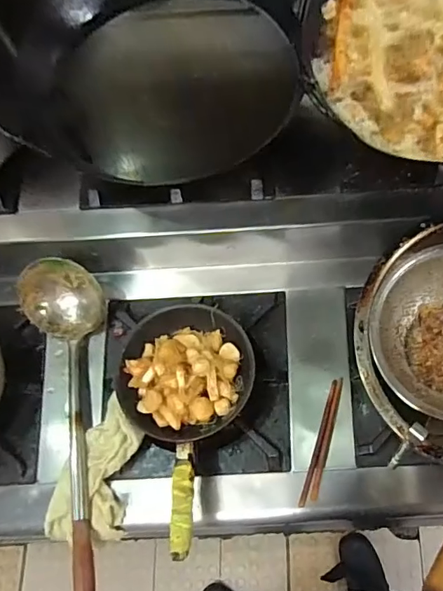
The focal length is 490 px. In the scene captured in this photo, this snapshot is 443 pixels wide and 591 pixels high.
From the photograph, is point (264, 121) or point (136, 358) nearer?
point (136, 358)

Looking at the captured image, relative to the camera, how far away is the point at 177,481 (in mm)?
673

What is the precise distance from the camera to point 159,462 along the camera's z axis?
0.770 meters

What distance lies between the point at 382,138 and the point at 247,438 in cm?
47.1

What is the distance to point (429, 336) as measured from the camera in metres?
0.645

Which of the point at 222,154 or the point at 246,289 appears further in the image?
the point at 222,154

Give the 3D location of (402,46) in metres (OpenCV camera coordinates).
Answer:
(0.264, -0.338, 0.738)

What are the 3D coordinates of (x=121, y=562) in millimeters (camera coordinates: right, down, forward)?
(-306, 823, 1434)

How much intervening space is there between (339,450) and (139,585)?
105.1 centimetres

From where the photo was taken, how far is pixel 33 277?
875 mm

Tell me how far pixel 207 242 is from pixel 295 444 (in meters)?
0.358

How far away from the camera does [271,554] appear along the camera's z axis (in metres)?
1.351

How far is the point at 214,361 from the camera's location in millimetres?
763

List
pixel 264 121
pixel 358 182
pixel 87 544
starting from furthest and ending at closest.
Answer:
pixel 264 121
pixel 358 182
pixel 87 544

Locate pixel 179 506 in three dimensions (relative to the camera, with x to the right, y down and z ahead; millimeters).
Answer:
(-58, 297, 655)

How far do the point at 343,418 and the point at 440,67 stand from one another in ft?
1.696

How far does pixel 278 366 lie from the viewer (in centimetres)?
79.3

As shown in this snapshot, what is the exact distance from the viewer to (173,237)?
86.1 cm

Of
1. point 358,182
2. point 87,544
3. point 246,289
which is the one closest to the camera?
point 87,544

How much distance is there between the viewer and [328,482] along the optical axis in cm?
68.7

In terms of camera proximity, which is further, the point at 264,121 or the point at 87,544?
the point at 264,121

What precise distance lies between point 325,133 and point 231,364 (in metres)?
0.375

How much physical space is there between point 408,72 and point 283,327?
1.337ft
